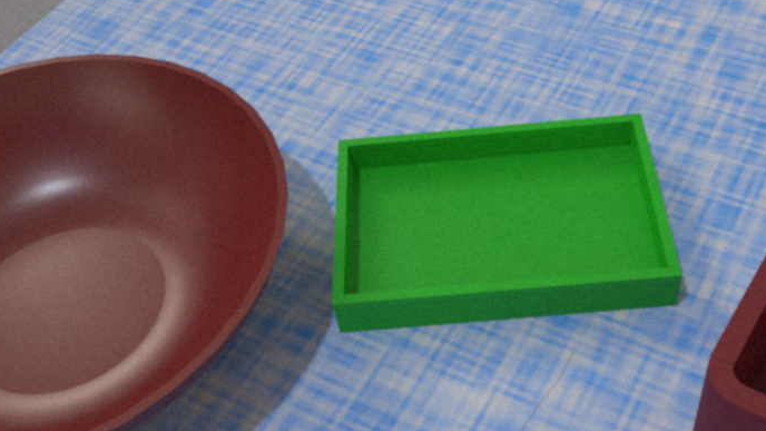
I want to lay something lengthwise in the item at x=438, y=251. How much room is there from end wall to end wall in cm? 10.4 cm
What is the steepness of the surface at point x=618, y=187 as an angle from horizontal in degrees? 0 degrees
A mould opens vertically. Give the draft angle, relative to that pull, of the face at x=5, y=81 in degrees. 22 degrees
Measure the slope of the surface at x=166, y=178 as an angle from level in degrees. 38 degrees
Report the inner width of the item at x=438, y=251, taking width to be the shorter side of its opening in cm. 6.8 cm
